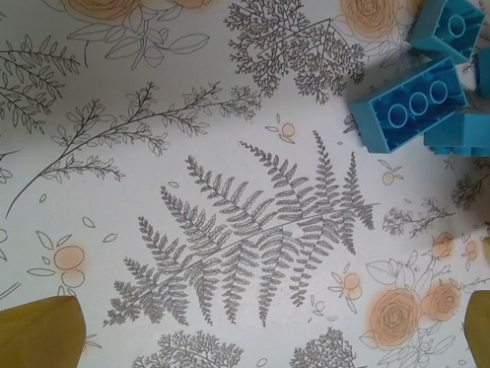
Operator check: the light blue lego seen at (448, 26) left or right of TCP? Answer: right
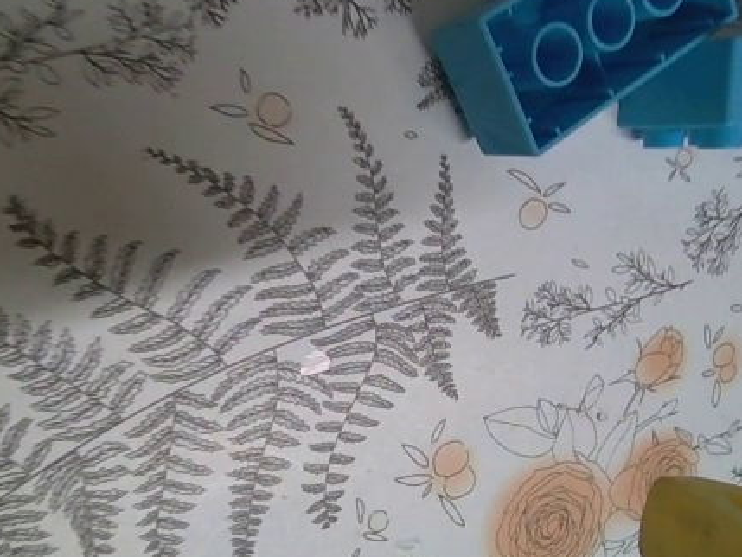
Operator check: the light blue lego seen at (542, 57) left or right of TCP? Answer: right
